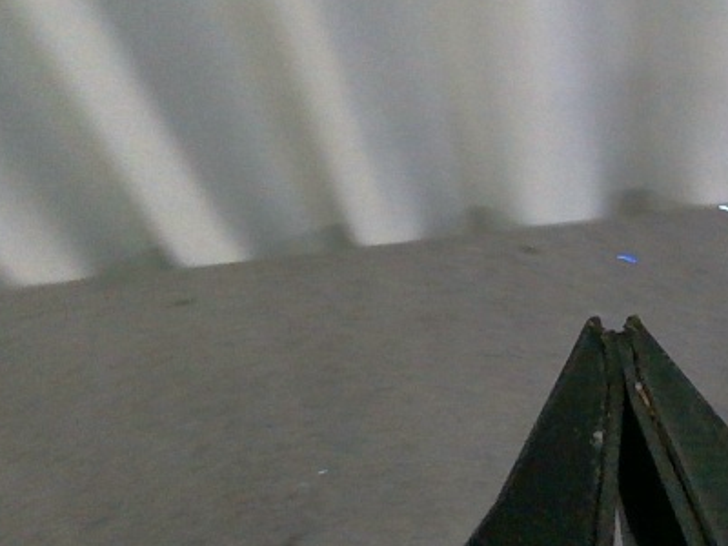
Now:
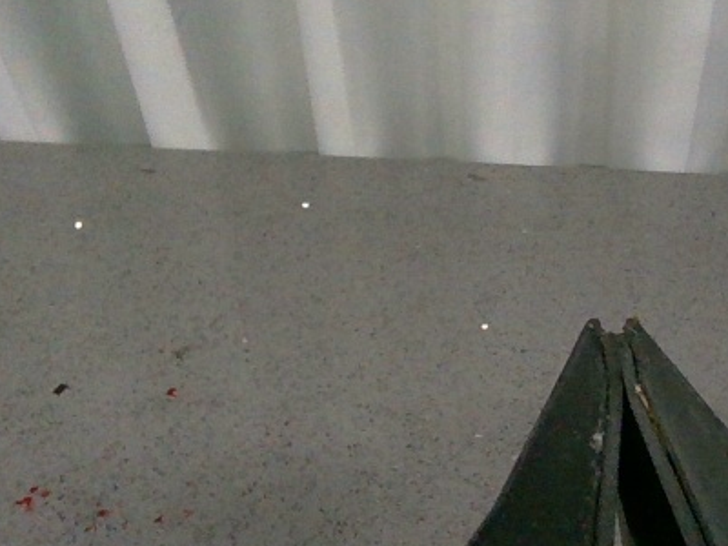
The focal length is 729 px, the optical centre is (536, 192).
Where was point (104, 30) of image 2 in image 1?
[100, 159]
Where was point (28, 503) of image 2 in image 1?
out of view
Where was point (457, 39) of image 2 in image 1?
[486, 111]
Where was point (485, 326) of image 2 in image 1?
hidden
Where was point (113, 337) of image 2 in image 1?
[209, 533]
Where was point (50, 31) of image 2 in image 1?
[40, 169]
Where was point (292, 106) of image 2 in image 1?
[316, 199]
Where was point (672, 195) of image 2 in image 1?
out of view
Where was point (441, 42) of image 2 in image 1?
[468, 115]
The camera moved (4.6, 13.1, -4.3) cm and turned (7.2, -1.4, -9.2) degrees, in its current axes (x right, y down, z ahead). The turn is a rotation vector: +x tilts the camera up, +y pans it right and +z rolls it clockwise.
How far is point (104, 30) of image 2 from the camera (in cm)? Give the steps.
In image 1: (100, 159)
Lens distortion: small
With the camera's turn undone = (100, 159) rotated by (-7.2, 1.4, 9.2) degrees = (129, 183)
Parallax in y = 183 − 30 = 153 px
Pixels from centre = 183 − 192 = -9 px
Depth = (focal length × move down − pixels from centre × move ahead) / parallax = (729 × 13.1 − (-9) × (-4.3)) / 153 = (9549.9 − 38.7) / 153 = 9511.2 / 153 = 62.2 cm
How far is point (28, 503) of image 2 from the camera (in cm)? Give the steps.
In image 1: out of view, so can't triangulate
Depth by eye ≈ 35.1 cm
